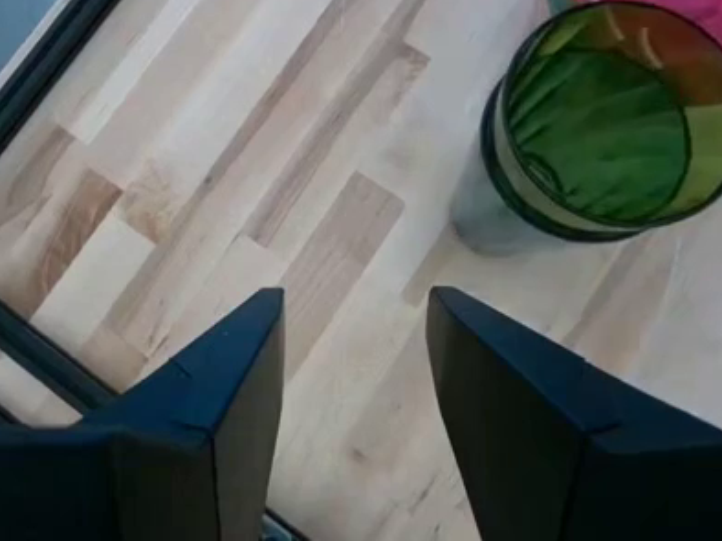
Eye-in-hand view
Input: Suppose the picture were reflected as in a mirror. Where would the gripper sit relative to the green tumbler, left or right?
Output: right
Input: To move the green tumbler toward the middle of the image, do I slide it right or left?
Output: left
